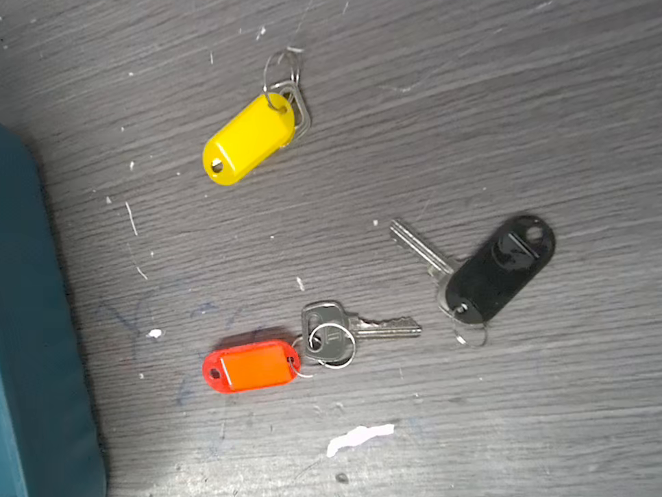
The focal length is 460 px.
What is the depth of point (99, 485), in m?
0.25
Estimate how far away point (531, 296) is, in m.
0.19
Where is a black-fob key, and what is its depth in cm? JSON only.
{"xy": [509, 258], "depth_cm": 18.9}
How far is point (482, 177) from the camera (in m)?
0.19
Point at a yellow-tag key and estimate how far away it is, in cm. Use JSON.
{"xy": [272, 121], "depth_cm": 20.5}
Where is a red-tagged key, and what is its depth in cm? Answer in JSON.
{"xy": [262, 364], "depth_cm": 22.0}
